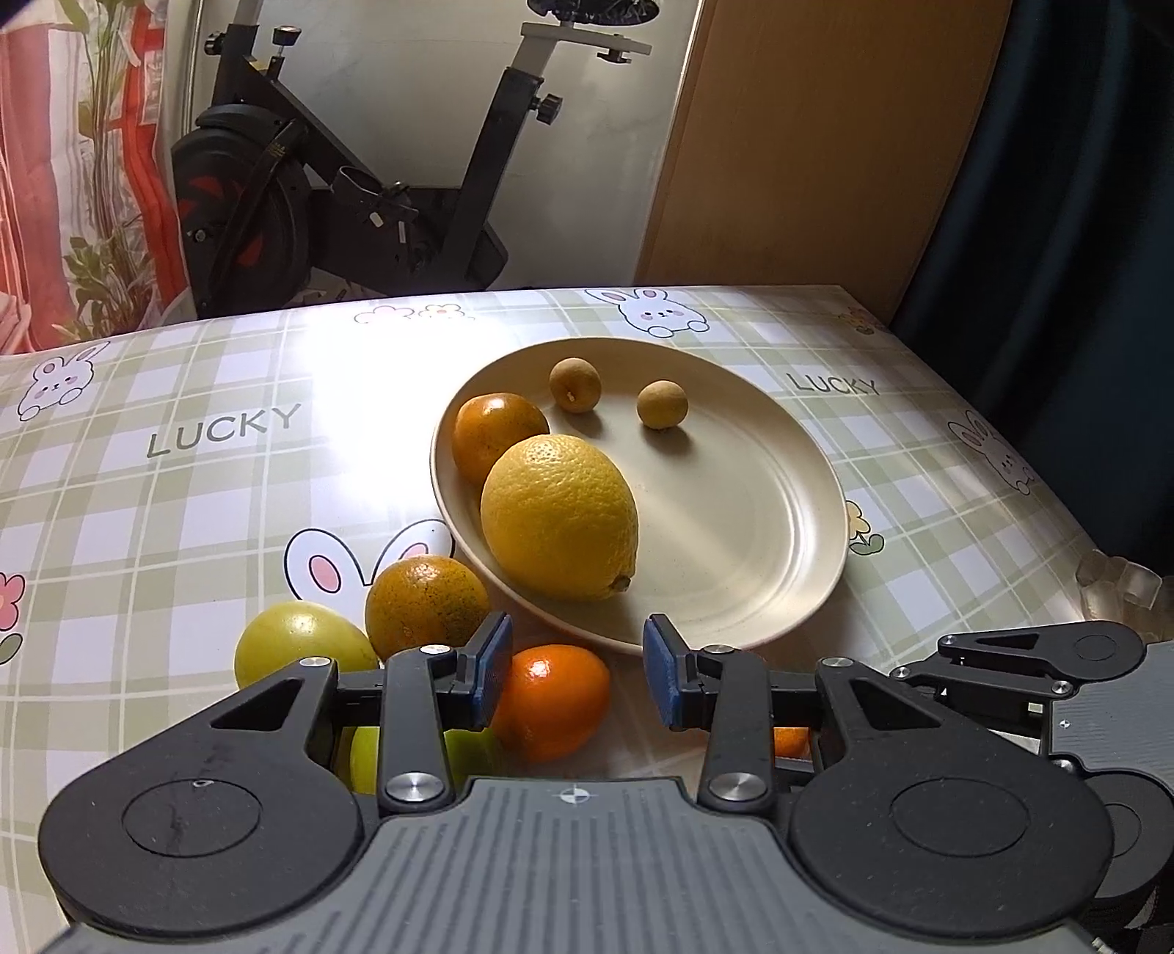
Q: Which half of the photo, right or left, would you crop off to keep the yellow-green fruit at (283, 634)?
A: right
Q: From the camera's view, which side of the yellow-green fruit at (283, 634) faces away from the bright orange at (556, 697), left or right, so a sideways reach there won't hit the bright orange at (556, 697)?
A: left
